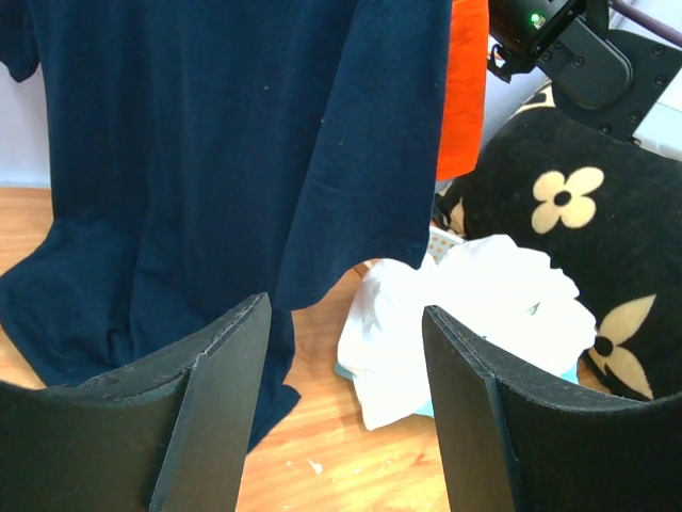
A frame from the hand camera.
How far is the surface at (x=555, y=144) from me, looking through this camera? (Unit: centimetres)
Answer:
65.6
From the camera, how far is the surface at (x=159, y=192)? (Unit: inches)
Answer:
17.3
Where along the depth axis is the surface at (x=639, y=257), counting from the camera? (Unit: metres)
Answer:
0.530
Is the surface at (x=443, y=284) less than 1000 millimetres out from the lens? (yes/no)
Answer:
Yes
